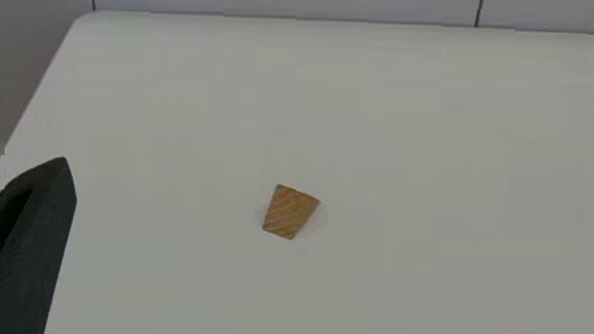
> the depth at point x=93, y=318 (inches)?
18.1 in.
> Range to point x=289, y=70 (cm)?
The depth is 69.5 cm.
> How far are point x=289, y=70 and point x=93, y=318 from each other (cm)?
Best guess: 32.3 cm.
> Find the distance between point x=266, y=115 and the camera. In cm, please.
63.7 cm from the camera.
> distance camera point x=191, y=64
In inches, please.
About 27.4 in.
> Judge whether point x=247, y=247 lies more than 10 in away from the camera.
yes
